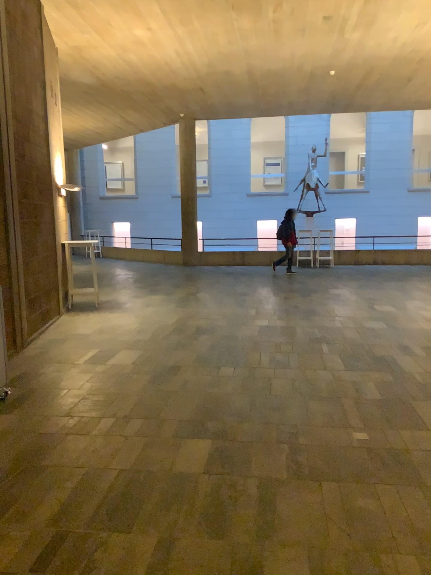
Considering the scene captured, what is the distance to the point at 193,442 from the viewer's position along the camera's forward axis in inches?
130

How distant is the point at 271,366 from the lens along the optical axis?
4.93 meters

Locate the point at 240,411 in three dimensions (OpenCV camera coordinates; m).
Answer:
(0.21, 1.04, 3.83)

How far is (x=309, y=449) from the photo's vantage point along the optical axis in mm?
3172

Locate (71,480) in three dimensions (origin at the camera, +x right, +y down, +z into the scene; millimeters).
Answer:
(-846, 1182, 2824)

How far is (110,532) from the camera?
235cm

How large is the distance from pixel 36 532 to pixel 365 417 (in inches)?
95.5

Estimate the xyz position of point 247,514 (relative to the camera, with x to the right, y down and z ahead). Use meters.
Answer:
(0.17, 1.21, 2.48)

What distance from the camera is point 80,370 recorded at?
4.82 metres

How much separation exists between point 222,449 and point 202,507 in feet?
2.20

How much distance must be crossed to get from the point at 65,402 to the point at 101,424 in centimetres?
60

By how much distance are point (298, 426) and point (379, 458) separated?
644 mm

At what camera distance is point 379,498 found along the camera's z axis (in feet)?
8.55

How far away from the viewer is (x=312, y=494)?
2.65 metres

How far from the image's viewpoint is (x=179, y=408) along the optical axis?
153 inches

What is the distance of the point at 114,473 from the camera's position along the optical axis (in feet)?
9.48
